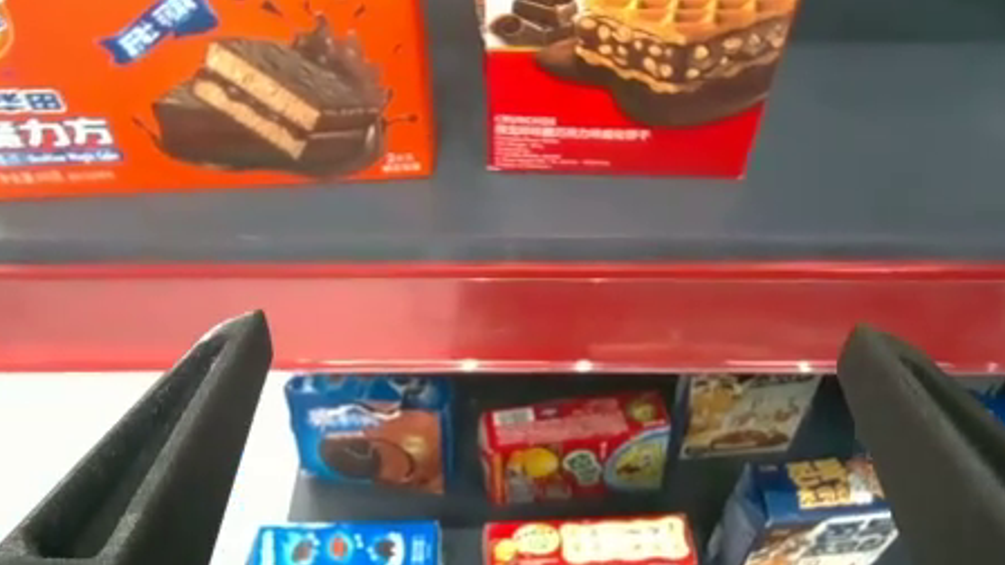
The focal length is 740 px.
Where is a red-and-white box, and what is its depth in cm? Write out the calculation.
Pixel: (633, 54)
Edge pixels: (487, 75), (772, 75)
Apparent span = 772 - 487 = 285 px
Actual span ≈ 9.4 cm
Depth = focal length × actual span / apparent span = 740 × 9.4 / 285 = 24.4 cm
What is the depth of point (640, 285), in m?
0.251
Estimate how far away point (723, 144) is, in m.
0.262
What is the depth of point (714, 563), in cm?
57.4
